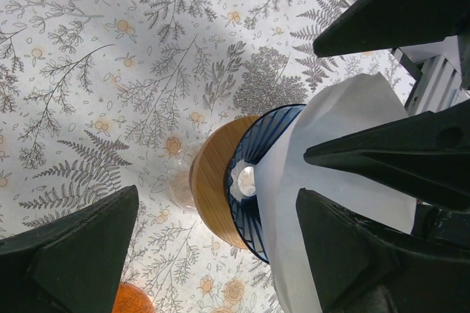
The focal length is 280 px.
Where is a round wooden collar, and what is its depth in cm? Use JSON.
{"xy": [215, 154], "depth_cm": 19.9}
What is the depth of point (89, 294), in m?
0.096
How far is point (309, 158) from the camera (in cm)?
15.4
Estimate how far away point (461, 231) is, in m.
0.326
